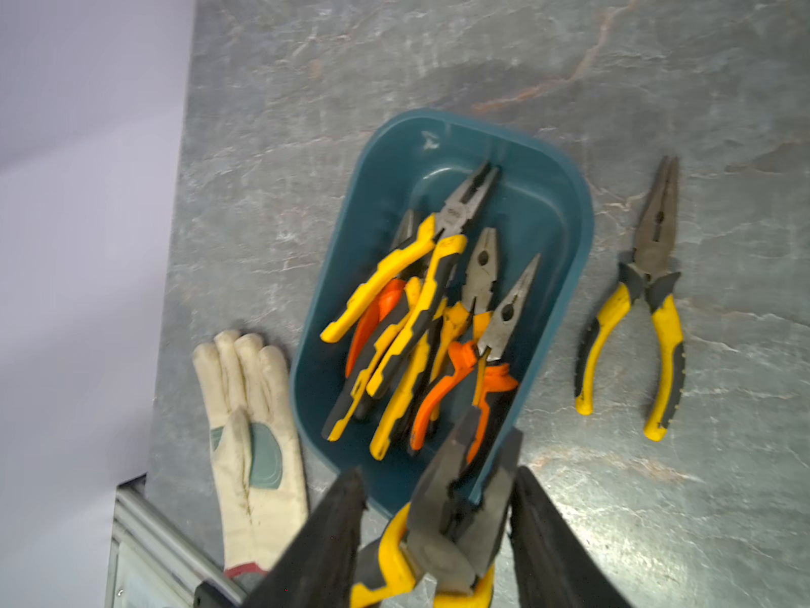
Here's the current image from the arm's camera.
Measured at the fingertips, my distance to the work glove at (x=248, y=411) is 13.8 in.
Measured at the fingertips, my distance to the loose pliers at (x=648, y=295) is 7.3 in.
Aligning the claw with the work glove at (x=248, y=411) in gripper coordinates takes 8.0 in left and 7.3 in down.
